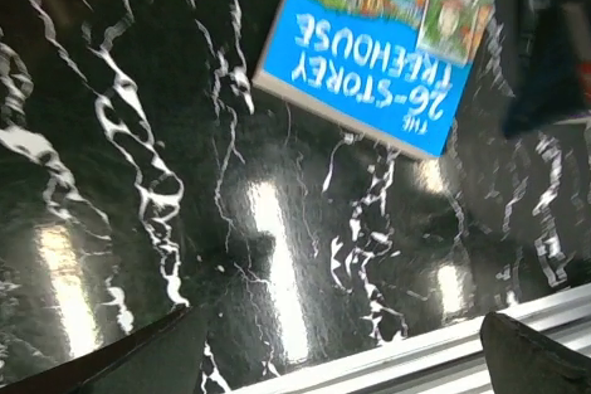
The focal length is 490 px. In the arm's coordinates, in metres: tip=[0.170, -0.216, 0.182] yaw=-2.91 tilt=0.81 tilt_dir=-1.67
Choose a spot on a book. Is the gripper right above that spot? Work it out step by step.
Book: pixel (376, 34)
Where the gripper would land: (255, 259)
Offset right in the picture ≈ 0.071 m
Offset up in the picture ≈ 0.140 m
Picture right, in the arm's axes = (cos(yaw), sin(yaw)) = (cos(-2.91), sin(-2.91)) = (-0.973, -0.230)
Picture up, in the arm's axes = (-sin(yaw), cos(yaw)) = (0.230, -0.973)
Move = offset right × picture right + offset up × picture up = 0.071 × (-0.973, -0.230) + 0.140 × (0.230, -0.973) = (-0.037, -0.153) m
Goal = tip + move = (0.170, -0.216) + (-0.037, -0.153) = (0.133, -0.369) m
Length of the move = √((-0.037)² + (-0.153)²) = 0.157 m
Lined up (within 0.02 m)? 0.157 ≥ 0.02, so no
